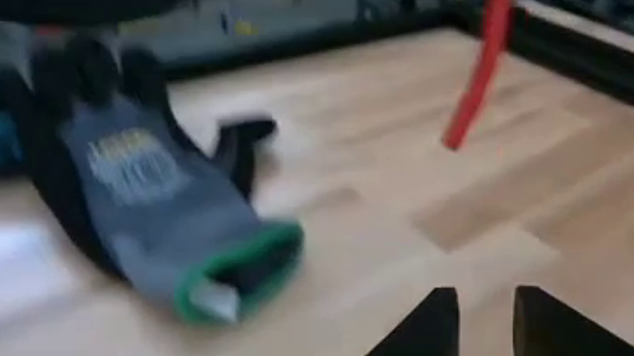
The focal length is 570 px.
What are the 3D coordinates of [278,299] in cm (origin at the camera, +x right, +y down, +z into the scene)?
(-1.8, 5.8, 27.5)

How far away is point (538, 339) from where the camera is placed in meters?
0.078

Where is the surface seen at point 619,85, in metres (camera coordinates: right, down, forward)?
(0.267, -0.084, 0.472)

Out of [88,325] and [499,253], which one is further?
[499,253]

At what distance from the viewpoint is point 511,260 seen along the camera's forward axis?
0.967 ft

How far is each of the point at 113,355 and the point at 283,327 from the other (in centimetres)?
7.0

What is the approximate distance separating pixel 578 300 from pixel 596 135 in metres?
0.196

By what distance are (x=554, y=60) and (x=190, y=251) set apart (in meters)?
0.411

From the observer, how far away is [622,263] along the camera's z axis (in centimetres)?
28.9

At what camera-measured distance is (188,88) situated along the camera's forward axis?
475mm

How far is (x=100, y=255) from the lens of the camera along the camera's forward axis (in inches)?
11.30

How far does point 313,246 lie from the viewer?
1.011ft

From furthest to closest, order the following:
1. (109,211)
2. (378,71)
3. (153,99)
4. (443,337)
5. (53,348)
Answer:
(378,71), (153,99), (109,211), (53,348), (443,337)

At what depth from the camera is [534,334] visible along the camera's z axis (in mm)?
79

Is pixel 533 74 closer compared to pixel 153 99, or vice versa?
pixel 153 99

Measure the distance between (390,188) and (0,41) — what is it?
292.8 centimetres

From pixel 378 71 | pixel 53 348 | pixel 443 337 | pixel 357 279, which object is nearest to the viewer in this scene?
pixel 443 337

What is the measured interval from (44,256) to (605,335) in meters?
0.288

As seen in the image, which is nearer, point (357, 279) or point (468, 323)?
point (468, 323)

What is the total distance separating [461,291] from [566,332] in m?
0.206

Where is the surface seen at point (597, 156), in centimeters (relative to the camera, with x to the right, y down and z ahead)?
(20.5, -1.6, 38.9)

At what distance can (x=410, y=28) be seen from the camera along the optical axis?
0.600 m

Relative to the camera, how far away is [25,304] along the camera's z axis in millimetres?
277
